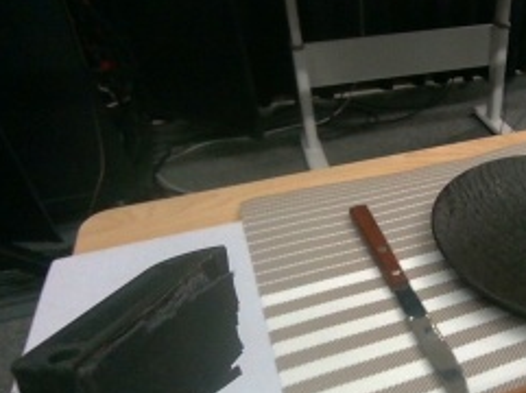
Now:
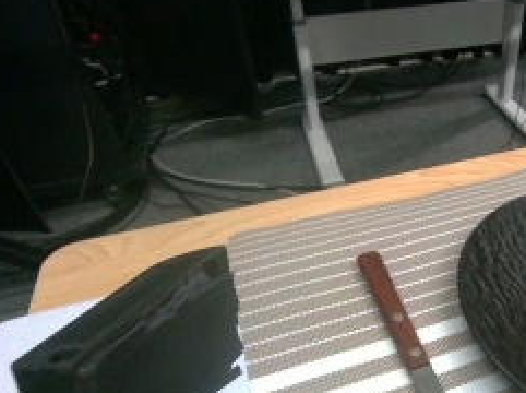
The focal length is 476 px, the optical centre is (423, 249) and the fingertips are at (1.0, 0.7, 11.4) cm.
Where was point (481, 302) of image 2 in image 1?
[450, 236]
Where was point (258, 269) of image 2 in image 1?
[264, 222]
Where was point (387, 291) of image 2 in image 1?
[374, 232]
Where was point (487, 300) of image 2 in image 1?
[456, 235]
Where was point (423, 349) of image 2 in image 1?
[402, 271]
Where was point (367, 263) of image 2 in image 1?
[357, 213]
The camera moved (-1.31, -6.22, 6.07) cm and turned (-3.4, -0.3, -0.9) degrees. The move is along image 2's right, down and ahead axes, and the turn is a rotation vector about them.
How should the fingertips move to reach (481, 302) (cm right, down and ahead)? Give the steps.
In image 1: (450, 236)
Lens distortion: small
Without the rotation = (450, 236) rotated by (3.4, 0.3, 0.9) degrees = (453, 208)
Parallax in y = 208 - 302 = -94 px
Pixels from centre = 208 - 249 = -41 px
Depth = (focal length · move down - pixels from centre · move ahead) / parallax = (476 · (-6.22) - (-41) · 6.07) / (-94) = (-2960.72 - (-248.87)) / (-94) = -2711.85 / (-94) = 28.8 cm
Right of the camera = (x - centre x) · depth / focal length = (481 - 423) · 28.8 / 476 = 3.5 cm
Down from the camera = (y - centre y) · depth / focal length = (302 - 249) · 28.8 / 476 = 3.2 cm
From the fingertips = (right, down, depth) - fingertips = (3.5, 3.2, 28.8) - (1.0, 0.7, 11.4) = (2.5, 2.5, 17.4) cm
Between the fingers? no
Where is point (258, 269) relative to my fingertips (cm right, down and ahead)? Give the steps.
In image 1: (264, 222)
Lens distortion: small
Without the rotation = (264, 222) rotated by (3.4, 0.3, 0.9) degrees = (267, 191)
Parallax in y = 191 - 269 = -78 px
Pixels from centre = 191 - 249 = -58 px
Depth = (focal length · move down - pixels from centre · move ahead) / parallax = (476 · (-6.22) - (-58) · 6.07) / (-78) = (-2960.72 - (-352.06)) / (-78) = -2608.66 / (-78) = 33.4 cm
Right of the camera = (x - centre x) · depth / focal length = (258 - 423) · 33.4 / 476 = -11.6 cm
Down from the camera = (y - centre y) · depth / focal length = (269 - 249) · 33.4 / 476 = 1.4 cm
From the fingertips = (right, down, depth) - fingertips = (-11.6, 1.4, 33.4) - (1.0, 0.7, 11.4) = (-12.6, 0.7, 22.0) cm
Between the fingers? no
